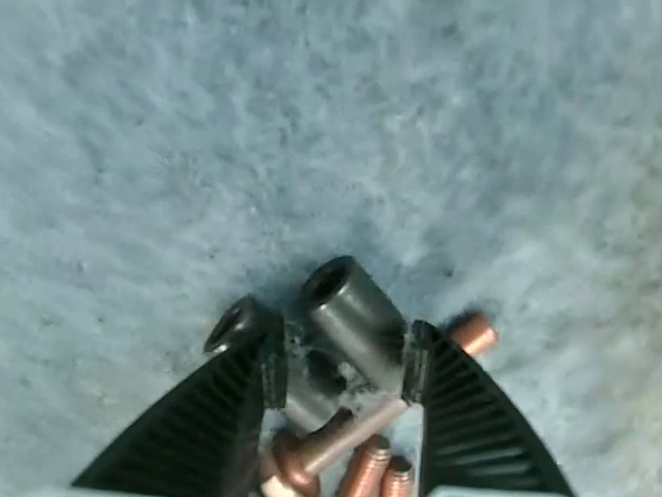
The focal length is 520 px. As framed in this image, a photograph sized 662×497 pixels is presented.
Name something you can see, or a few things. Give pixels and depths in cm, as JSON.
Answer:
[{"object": "dark grey sleeve", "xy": [349, 307], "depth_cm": 11.5}]

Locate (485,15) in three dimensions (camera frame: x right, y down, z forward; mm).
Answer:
(31, -47, 107)

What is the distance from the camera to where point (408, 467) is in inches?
6.01

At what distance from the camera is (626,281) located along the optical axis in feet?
0.43

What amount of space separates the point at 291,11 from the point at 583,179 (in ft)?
0.25

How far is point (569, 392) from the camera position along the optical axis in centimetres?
14.6

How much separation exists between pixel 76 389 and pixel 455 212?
0.11 meters

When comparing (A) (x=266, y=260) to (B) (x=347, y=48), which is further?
(A) (x=266, y=260)

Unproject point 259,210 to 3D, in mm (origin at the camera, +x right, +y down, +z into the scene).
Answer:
(-17, -9, 125)

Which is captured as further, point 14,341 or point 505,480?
point 14,341

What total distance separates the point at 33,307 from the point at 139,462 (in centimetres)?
7.4

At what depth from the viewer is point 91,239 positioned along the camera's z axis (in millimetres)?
128

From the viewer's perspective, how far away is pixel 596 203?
0.12 metres

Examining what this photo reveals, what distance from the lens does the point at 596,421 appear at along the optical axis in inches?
5.89

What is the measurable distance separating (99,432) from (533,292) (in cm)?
12.7

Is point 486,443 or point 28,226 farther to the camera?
point 28,226

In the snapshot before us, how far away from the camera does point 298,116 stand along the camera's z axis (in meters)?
0.12

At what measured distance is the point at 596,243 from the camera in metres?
0.13
